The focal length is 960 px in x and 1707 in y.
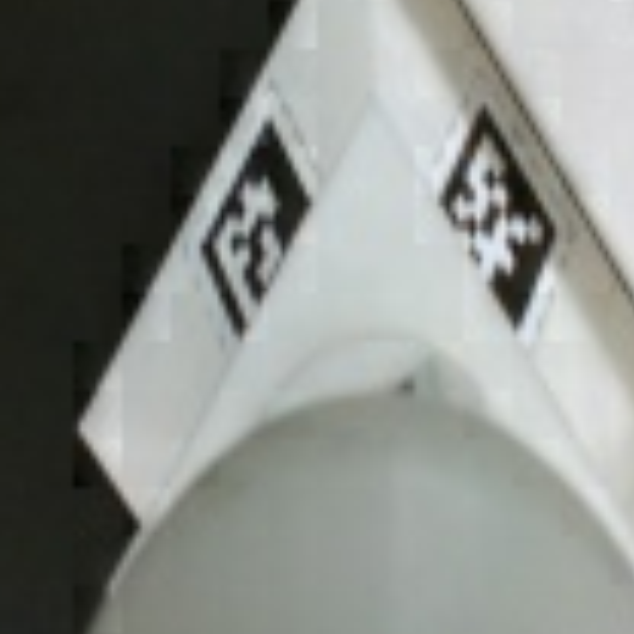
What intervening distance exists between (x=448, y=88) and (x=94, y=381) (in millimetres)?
80

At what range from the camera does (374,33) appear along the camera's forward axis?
0.18 m

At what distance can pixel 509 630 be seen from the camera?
0.06 meters

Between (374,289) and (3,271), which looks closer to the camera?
(374,289)

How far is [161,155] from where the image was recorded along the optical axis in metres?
0.20

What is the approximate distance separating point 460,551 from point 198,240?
124 millimetres

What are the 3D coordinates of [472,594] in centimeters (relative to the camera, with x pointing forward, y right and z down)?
(6.6, 1.1, 1.1)

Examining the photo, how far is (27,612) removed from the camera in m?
0.21

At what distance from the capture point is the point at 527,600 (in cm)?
6.4

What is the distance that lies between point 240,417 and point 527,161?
0.231 feet

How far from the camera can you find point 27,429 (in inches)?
7.98

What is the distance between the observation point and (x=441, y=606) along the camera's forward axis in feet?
0.22

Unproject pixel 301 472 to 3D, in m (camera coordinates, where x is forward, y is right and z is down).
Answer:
(0.077, -0.001, 0.007)

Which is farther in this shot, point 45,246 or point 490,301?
point 45,246

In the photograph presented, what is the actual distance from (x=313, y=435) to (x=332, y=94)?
10.2 cm

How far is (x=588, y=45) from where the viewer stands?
157 mm

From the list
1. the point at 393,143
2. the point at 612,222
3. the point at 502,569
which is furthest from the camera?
the point at 612,222

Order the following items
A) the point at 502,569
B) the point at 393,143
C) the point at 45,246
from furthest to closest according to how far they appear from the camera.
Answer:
1. the point at 45,246
2. the point at 393,143
3. the point at 502,569

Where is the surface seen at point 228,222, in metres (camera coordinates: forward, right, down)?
(0.184, -0.017, -0.010)

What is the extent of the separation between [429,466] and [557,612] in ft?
0.04

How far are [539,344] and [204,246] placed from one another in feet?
0.21

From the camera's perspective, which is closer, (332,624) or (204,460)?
(332,624)

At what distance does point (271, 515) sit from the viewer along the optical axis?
7.7 centimetres
